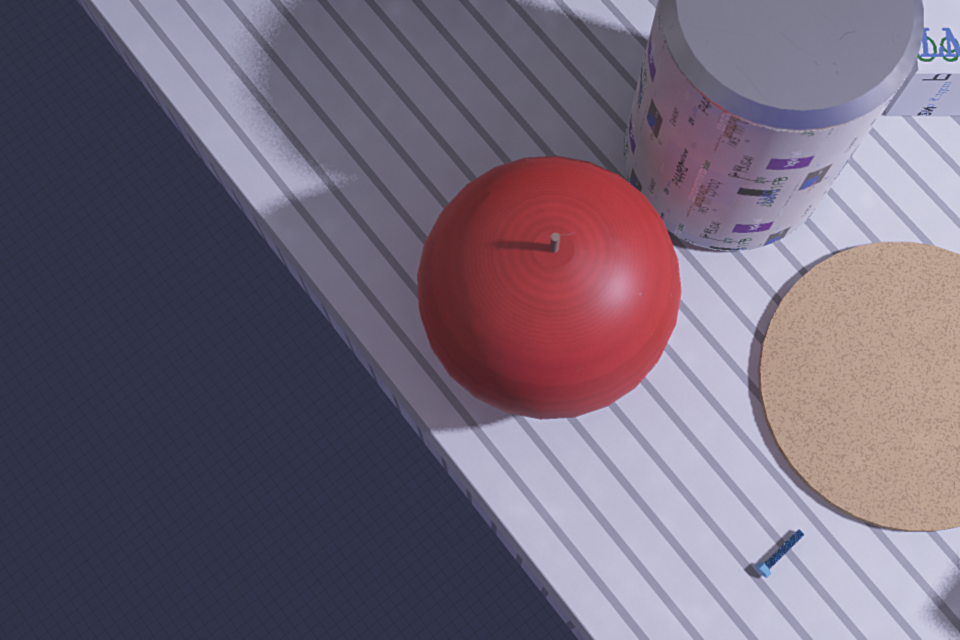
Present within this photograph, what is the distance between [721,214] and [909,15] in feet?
0.292

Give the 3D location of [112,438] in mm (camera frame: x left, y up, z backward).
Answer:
(362, -117, -1248)

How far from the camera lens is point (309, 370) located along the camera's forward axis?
4.148ft

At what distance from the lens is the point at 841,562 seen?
0.418 metres

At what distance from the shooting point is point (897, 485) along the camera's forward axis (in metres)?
0.421

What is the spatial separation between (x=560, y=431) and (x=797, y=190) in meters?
0.112

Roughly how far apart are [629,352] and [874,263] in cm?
11.8

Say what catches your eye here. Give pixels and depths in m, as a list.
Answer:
- can (760, 108): 0.344 m

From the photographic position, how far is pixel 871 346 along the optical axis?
43.4 centimetres

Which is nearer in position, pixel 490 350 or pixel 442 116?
pixel 490 350

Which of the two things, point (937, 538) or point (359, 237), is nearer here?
point (937, 538)

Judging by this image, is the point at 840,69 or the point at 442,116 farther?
the point at 442,116

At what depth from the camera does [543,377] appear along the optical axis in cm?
37.3

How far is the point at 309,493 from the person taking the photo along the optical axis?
1231 mm

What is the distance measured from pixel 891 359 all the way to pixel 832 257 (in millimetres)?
41

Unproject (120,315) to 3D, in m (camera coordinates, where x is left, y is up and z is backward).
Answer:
(0.364, 0.005, -1.282)

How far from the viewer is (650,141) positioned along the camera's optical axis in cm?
40.5

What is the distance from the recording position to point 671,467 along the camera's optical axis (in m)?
0.427
